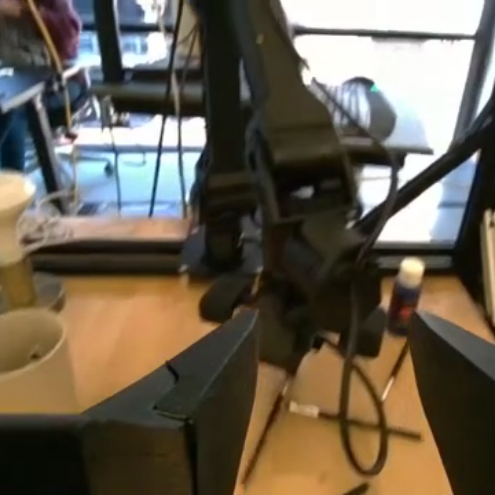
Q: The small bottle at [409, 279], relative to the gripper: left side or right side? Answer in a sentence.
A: Compared with the jaws, the small bottle at [409, 279] is off to the right.
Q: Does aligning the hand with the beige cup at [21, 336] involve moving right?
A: no
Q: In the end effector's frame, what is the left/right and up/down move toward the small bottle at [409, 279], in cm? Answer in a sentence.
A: To center the small bottle at [409, 279] on the tool axis, the gripper moves 12.3 cm right and 15.0 cm down.
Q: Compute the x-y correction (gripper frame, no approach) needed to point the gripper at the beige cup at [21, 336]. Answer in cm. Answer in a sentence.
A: The in-plane displacement from the gripper axis to the beige cup at [21, 336] amounts to 26.3 cm left and 15.8 cm down.
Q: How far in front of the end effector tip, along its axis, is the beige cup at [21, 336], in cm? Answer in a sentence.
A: The approach-axis offset between the TCP and the beige cup at [21, 336] is 26.1 cm.
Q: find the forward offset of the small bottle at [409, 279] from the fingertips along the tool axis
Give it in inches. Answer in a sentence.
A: In the pointing direction, the distance still to close between the jaws and the small bottle at [409, 279] is 14.8 in.
